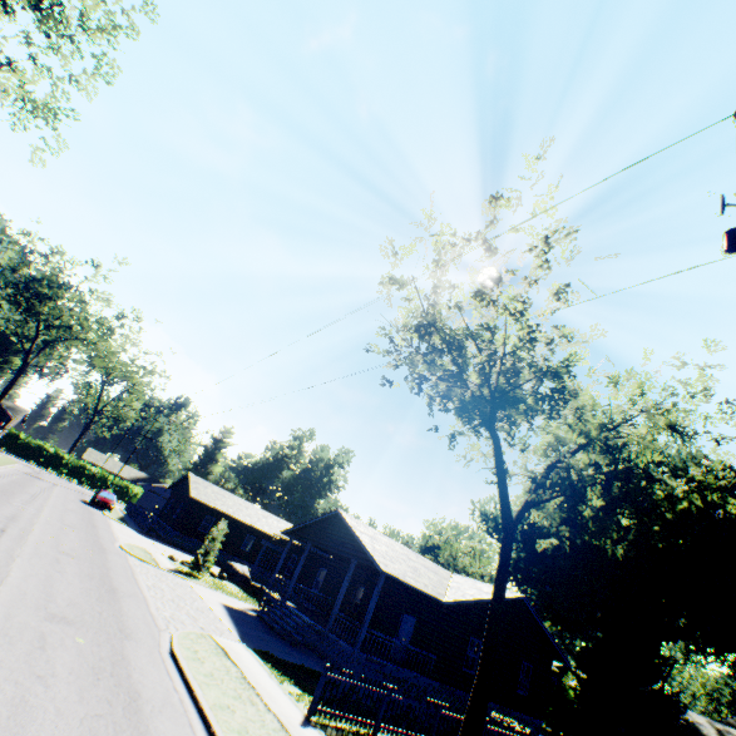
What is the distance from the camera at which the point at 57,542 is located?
1722cm

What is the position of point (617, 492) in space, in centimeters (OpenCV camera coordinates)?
(991, 495, 1571)

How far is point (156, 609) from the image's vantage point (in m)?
13.9

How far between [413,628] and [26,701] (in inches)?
762

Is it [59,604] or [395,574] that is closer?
[59,604]

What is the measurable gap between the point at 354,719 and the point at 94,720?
7828 millimetres

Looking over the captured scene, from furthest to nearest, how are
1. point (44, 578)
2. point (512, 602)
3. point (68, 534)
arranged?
point (512, 602)
point (68, 534)
point (44, 578)

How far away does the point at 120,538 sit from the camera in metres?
26.3

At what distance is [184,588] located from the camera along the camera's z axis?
19807 mm

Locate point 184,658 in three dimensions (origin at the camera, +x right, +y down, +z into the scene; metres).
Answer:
(-4.85, 7.74, 10.44)

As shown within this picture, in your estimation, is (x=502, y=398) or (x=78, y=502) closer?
(x=502, y=398)

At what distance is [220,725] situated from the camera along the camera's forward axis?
782 centimetres

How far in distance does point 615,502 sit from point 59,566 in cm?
3723

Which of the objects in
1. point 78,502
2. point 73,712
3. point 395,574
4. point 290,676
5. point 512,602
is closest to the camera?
point 73,712

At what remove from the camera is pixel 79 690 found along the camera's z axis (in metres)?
7.04

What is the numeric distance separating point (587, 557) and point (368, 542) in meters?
21.9

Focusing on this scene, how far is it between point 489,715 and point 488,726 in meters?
8.72

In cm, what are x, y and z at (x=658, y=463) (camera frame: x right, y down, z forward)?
(2657, 876, 3618)

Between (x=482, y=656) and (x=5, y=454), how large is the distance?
63.4 meters

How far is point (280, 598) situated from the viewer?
23.4m

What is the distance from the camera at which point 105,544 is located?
2179cm

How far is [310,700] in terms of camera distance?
11891 mm

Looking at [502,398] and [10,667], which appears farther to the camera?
[502,398]
